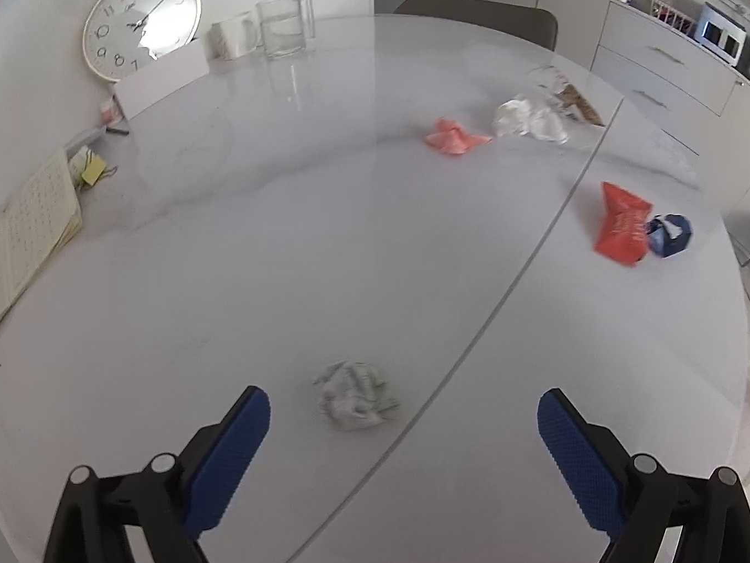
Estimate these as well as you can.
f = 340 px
Estimate the crumpled grey-white paper ball's real width, not how big it looks in the image. (in mm) Reply in plain English.
Maybe 37 mm.

In this picture, how far from the camera is the round white table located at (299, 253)? (in mm) Reply in plain English.
It's 233 mm away.

Nearer to camera: the mug, or the crumpled grey-white paper ball? Reply in plain English.
Looks like the crumpled grey-white paper ball.

